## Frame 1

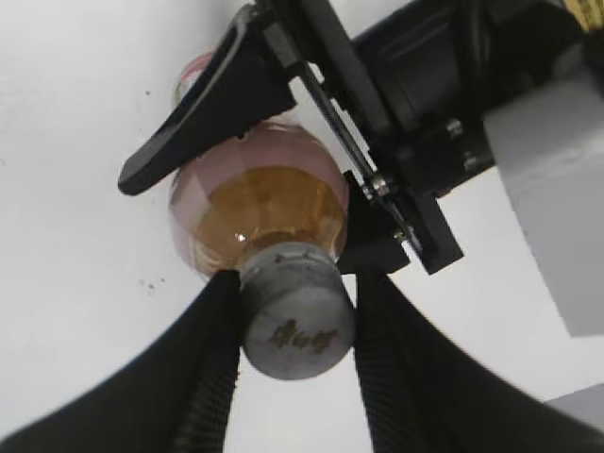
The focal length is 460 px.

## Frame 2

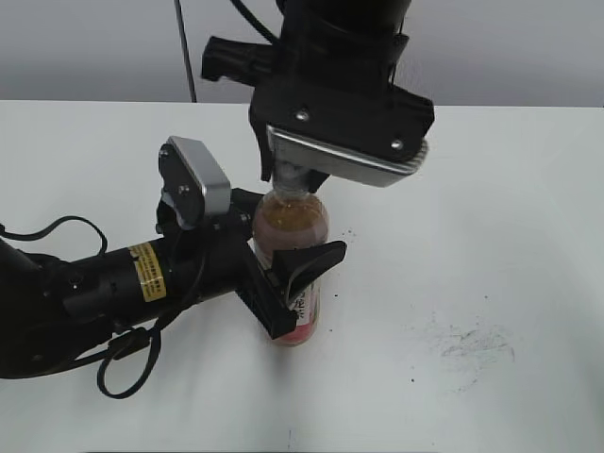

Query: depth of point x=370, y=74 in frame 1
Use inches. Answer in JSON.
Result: {"result_in": 5.3}
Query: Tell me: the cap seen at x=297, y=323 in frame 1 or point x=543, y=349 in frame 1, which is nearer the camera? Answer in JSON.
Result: {"result": "cap seen at x=297, y=323 in frame 1"}
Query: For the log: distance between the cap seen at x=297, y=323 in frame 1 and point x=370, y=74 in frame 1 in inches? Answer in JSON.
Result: {"result_in": 2.9}
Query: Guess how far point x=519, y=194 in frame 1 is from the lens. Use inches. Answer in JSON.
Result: {"result_in": 3.5}
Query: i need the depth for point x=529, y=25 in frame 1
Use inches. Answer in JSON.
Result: {"result_in": 5.0}
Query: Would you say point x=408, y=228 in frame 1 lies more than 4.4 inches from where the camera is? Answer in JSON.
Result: {"result": true}
